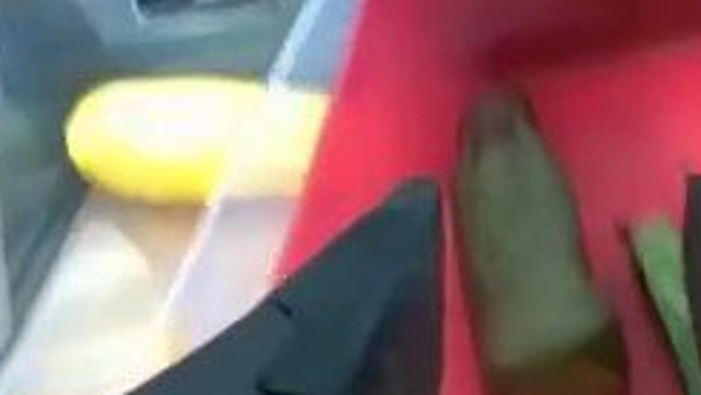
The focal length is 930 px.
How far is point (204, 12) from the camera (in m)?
0.324
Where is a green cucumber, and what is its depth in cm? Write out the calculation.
Pixel: (533, 270)
Edge pixels: (465, 287), (585, 261)
Span in pixels = √((585 - 465)² + (287 - 261)²) = 123 px
True span ≈ 2.9 cm
Distance = focal length · true span / span in pixels = 930 · 2.9 / 123 = 21.9 cm
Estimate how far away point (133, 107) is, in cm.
31.2
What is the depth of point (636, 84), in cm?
30.2
